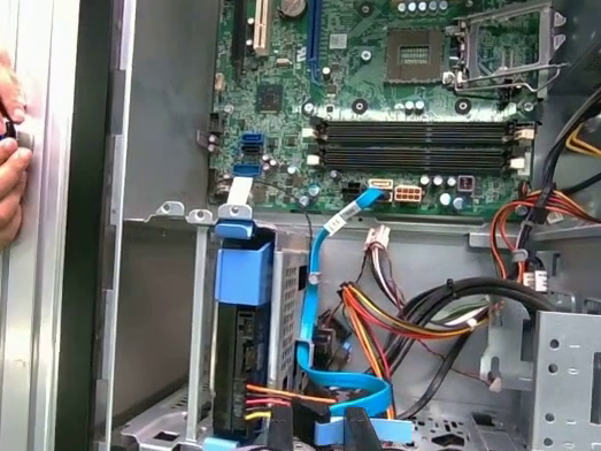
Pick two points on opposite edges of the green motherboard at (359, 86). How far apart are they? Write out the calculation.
Physical size ≈ 24.2 cm
Edges: (215, 81), (538, 94)
Size in the image = √((538 − 215)² + (94 − 81)²) = 323 px
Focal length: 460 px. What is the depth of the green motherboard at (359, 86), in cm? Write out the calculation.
Depth = focal length × physical size / size in the image = 460 × 24.2 / 323 = 34.5 cm
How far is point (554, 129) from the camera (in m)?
0.32
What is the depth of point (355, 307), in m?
0.30
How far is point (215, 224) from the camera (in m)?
0.23
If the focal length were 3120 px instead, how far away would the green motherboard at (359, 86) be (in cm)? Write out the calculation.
Depth = focal length × physical size / size in the image = 3120 × 24.2 / 323 = 233.8 cm
